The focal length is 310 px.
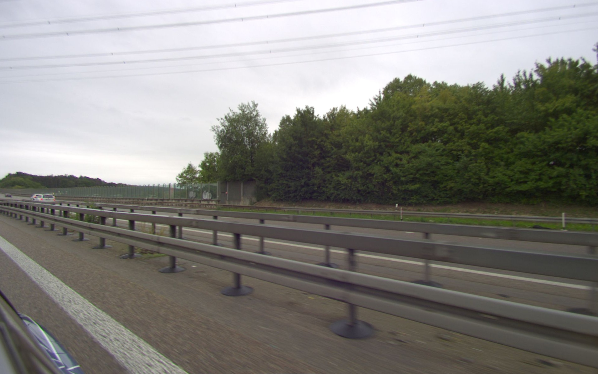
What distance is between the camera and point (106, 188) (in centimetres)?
7147

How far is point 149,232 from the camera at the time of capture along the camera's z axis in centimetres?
1258

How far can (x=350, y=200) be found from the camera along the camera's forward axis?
32244mm

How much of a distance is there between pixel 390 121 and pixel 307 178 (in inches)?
436

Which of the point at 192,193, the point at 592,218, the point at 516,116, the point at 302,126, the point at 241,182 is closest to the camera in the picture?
the point at 592,218

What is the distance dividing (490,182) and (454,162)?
407 centimetres

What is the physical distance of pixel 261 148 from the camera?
135 feet

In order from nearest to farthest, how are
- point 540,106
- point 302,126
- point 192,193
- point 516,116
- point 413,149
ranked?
point 540,106, point 516,116, point 413,149, point 302,126, point 192,193

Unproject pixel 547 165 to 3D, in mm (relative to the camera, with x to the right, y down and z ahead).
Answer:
(18969, -1451, 23310)

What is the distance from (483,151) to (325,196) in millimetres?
15366

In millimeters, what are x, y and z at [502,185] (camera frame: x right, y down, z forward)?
(16734, -60, 25022)

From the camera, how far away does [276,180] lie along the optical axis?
39348mm

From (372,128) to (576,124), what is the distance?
52.0 feet

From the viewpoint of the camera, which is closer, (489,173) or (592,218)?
(592,218)

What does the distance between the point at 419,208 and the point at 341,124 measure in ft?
44.9

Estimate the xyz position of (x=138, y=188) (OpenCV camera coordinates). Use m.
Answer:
(-29.80, 0.51, 59.31)

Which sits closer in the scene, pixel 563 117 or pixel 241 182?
pixel 563 117

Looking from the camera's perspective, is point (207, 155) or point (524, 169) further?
point (207, 155)

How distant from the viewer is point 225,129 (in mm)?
42451

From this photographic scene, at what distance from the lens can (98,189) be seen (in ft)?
248

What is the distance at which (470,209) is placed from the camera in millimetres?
26120

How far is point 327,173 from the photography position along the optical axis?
1386 inches

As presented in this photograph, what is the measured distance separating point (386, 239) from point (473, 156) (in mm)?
19560
